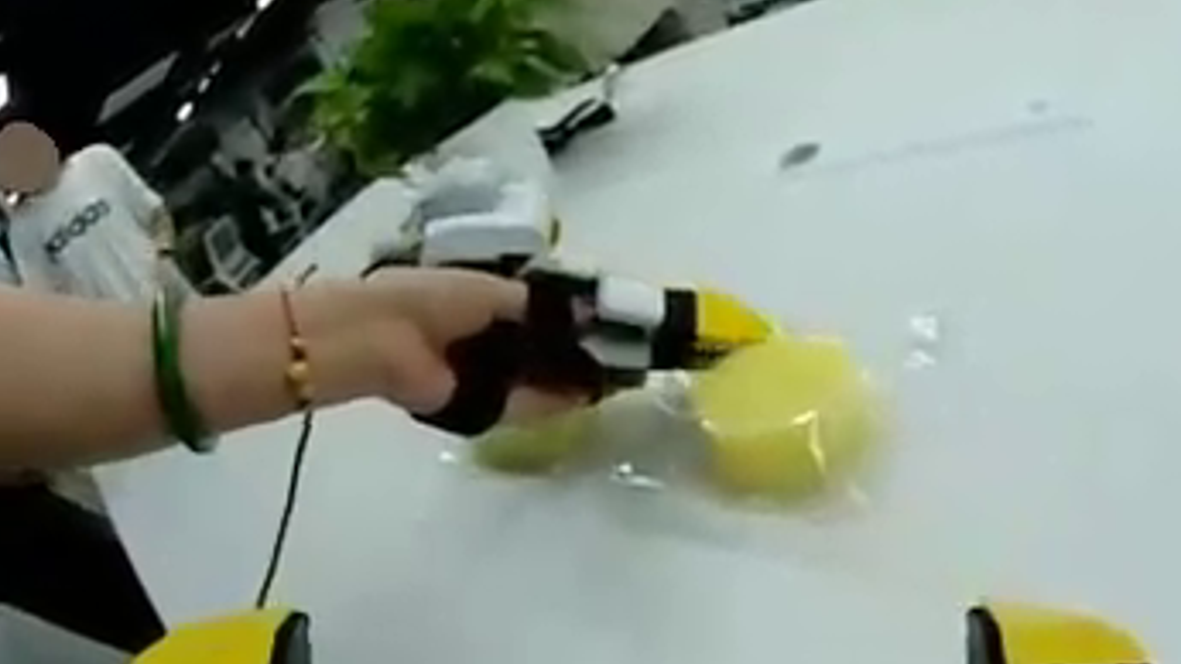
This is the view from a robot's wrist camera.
- Looking from the camera, should the label 'the rounder yellow block at column 785, row 409 is on the right of the potted plant' be rejected?
- no
- Is the strip of image to the left of the rounder yellow block at column 785, row 409 wider than the strip to its right?
- yes
- Which word should go in the gap of 'in real life, the rounder yellow block at column 785, row 409 is ___ than the potted plant', smaller or bigger?
- smaller
- Would the rounder yellow block at column 785, row 409 take up less room on the table than the potted plant?
- yes
- Zoomed in at the top of this image and scrolling down, which of the potted plant or the rounder yellow block at column 785, row 409 comes into view first?
- the potted plant
